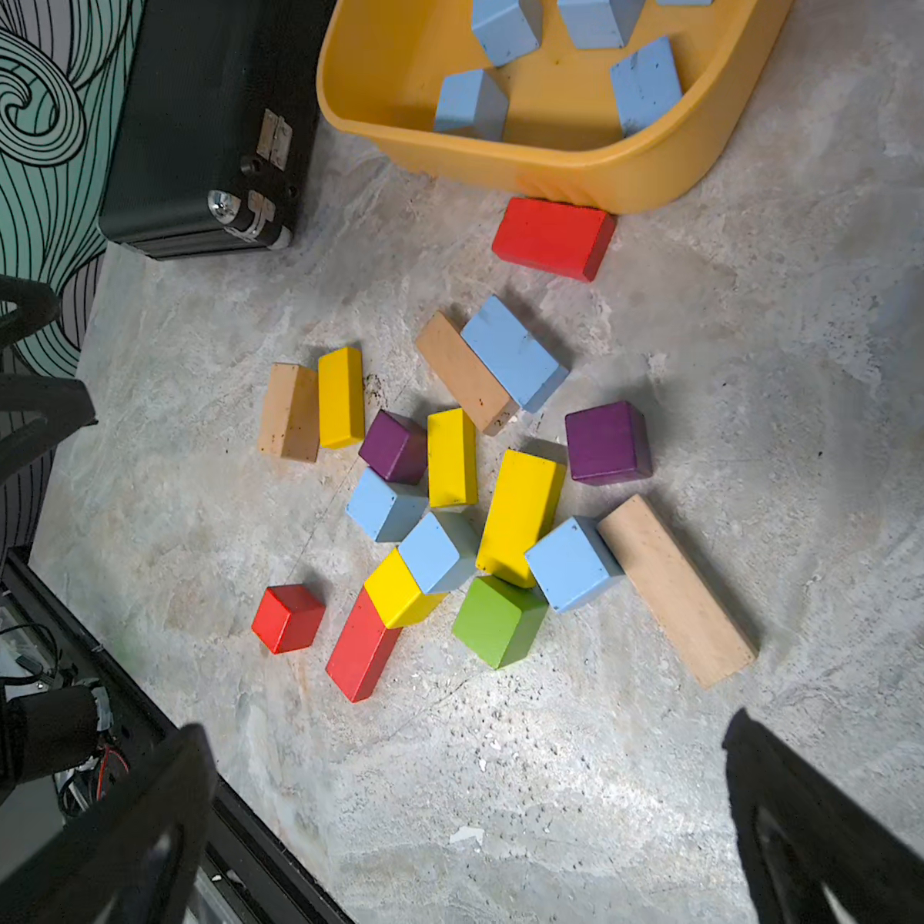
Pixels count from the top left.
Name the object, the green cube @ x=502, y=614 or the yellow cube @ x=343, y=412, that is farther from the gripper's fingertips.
yellow cube
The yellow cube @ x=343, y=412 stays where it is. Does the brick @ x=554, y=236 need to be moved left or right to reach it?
left
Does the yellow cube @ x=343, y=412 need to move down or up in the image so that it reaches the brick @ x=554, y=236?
up
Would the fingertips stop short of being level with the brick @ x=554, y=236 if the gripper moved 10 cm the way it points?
Yes.
